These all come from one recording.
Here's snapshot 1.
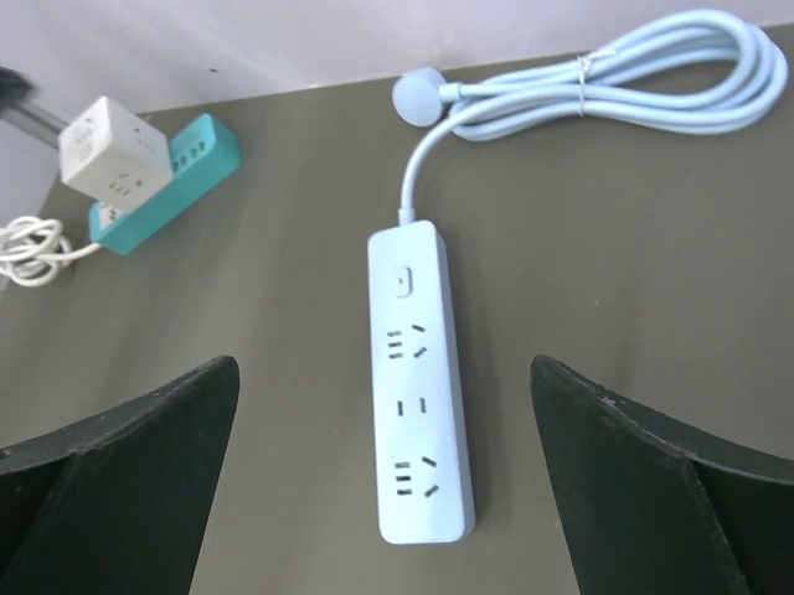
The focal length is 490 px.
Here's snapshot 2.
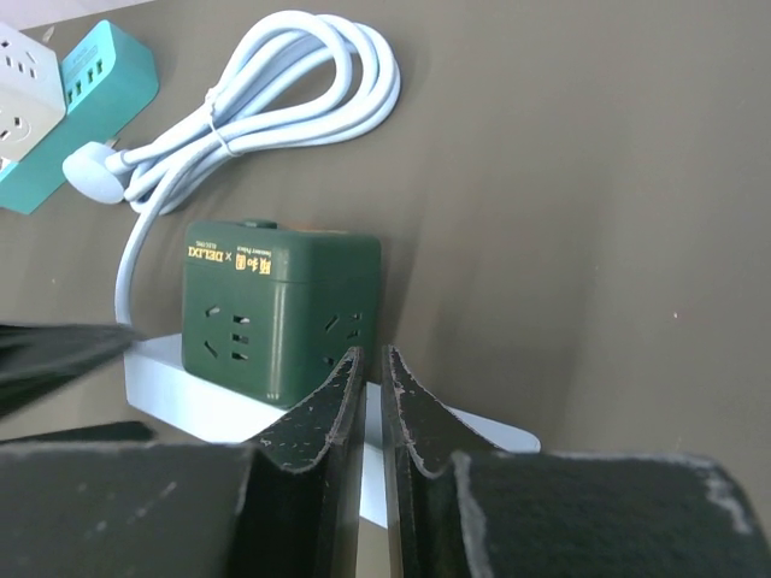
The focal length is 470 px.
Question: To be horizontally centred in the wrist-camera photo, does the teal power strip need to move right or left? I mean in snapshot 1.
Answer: right

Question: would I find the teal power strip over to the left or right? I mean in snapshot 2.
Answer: left

